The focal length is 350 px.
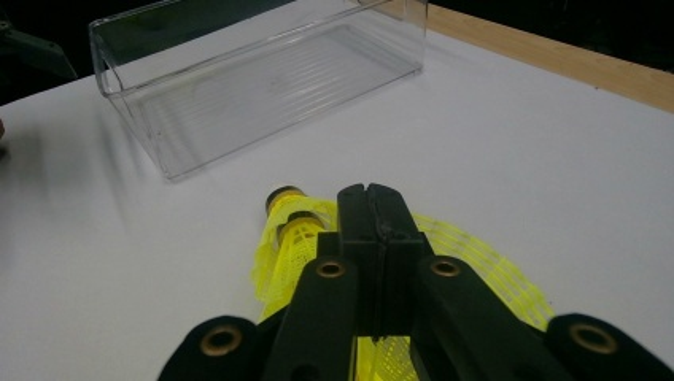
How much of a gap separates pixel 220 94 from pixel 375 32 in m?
0.131

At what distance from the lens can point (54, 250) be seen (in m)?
0.231

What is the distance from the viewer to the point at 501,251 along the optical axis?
0.630ft

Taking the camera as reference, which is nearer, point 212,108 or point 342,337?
point 342,337

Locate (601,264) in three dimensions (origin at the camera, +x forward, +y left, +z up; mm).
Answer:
(180, -140, -39)

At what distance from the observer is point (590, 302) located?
0.550 feet

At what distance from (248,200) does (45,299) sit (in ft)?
0.433

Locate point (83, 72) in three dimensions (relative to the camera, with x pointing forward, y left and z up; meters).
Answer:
(0.436, 0.322, 0.151)

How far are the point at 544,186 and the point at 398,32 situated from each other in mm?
167

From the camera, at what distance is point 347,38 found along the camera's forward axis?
26.5 cm

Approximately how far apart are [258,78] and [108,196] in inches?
5.73

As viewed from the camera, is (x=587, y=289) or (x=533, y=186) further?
(x=533, y=186)

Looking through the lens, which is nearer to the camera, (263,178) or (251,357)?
(251,357)

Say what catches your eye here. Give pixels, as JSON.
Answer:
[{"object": "clear plastic bin", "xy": [145, 96]}, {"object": "yellow mesh skirt", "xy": [484, 262]}]

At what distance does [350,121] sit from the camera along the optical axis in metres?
0.289

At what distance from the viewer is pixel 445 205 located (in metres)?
0.218

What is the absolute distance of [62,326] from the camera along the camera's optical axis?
0.192 m

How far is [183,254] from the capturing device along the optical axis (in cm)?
21.6
